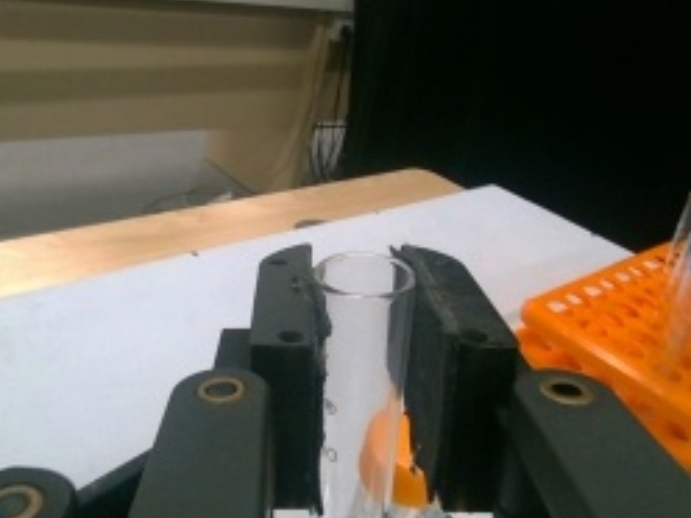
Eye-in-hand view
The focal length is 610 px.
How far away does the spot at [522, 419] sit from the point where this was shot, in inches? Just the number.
2.8

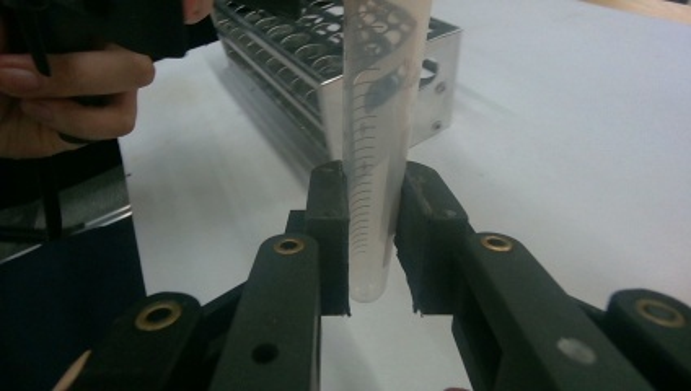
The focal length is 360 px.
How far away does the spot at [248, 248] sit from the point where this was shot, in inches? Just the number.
8.4

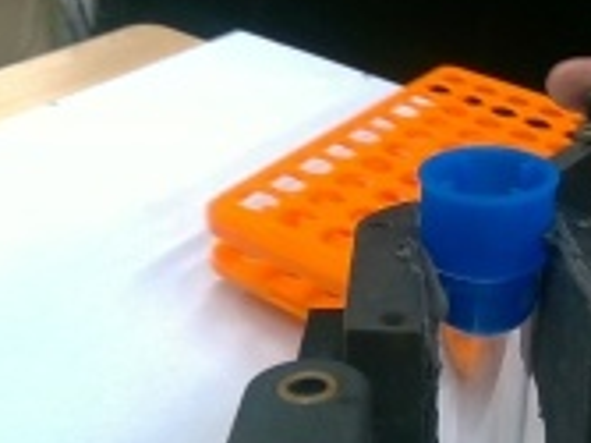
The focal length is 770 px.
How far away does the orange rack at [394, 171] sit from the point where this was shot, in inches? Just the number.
15.1

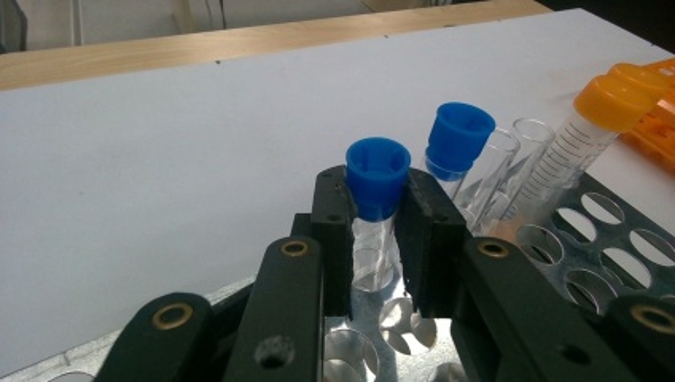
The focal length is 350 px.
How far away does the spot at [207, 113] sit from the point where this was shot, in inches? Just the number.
11.1

